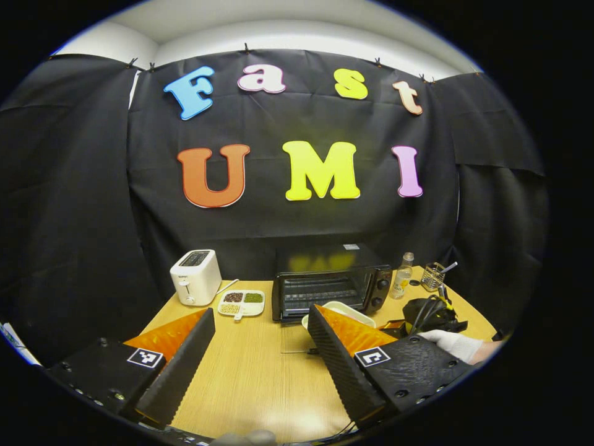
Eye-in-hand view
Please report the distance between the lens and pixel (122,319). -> It's 49.6 cm away.
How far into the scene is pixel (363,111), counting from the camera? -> I'd say 78.0 cm.
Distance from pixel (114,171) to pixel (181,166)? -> That's roughly 31.6 cm.
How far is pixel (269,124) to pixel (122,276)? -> Approximately 97.7 cm.
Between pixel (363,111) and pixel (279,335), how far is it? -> Somewhere around 107.0 cm.
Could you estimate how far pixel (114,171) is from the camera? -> I'd estimate 52.8 cm.
